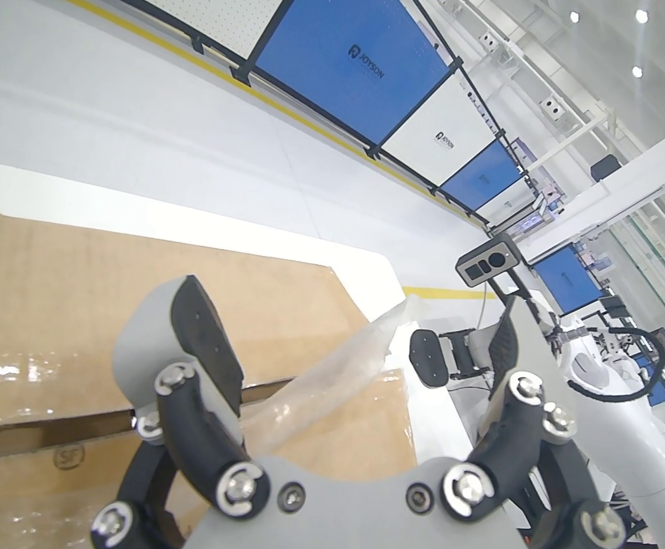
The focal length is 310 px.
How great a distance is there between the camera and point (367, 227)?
2.30 m

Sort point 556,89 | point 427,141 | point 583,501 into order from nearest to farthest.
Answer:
point 583,501 < point 427,141 < point 556,89

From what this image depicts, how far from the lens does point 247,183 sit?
1636 millimetres

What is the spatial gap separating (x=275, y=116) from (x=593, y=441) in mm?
2427

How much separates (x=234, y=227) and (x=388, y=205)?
2474mm

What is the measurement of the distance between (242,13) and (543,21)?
5.79m

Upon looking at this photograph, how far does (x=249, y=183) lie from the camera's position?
1.65 meters

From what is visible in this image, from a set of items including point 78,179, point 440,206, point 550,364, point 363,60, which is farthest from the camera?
point 440,206

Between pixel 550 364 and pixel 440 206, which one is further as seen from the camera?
pixel 440 206

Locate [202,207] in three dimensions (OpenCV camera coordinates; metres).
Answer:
(-0.559, -0.290, 1.349)

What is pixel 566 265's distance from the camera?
4.90 metres

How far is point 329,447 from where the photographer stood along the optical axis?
0.19 metres

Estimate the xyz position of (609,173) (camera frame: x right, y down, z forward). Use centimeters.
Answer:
(441.5, -162.9, 438.2)

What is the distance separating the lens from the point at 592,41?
442.1cm

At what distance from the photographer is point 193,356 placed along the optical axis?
0.280 feet

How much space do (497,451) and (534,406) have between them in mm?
17

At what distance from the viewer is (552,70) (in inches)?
193.26

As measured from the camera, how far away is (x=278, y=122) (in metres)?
2.19

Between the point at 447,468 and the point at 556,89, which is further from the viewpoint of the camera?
the point at 556,89

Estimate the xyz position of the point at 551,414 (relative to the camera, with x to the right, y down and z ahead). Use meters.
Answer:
(0.056, 0.036, 0.072)

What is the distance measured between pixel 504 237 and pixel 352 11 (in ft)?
7.74

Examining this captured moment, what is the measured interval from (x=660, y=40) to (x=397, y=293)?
268.47 inches

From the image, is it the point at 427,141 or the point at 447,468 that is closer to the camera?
the point at 447,468
